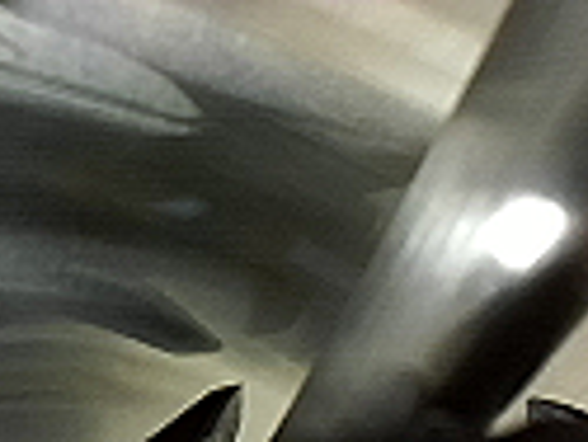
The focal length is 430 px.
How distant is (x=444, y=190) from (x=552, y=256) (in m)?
0.030

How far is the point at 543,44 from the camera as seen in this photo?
9.3 cm

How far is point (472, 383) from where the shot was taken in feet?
0.355

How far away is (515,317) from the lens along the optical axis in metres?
0.104

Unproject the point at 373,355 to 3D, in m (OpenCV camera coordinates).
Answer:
(0.022, 0.037, 0.116)

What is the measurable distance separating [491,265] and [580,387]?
77.6cm

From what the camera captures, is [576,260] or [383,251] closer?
[576,260]

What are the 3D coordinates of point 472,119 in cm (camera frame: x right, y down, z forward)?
(4.4, -2.5, 10.3)

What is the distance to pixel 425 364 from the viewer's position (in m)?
0.108

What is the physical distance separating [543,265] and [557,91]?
0.132 feet

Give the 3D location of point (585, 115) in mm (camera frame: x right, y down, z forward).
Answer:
(63, -23, 88)

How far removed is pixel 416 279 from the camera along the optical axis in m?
0.108

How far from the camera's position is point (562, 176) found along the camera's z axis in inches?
3.58

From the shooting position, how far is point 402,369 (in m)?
0.111

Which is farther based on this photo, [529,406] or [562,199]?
[529,406]

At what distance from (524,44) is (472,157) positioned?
0.029 metres

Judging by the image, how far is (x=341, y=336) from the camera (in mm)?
130

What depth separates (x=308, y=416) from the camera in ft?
0.422

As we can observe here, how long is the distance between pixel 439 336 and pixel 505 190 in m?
0.040

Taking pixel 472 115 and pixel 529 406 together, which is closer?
pixel 472 115
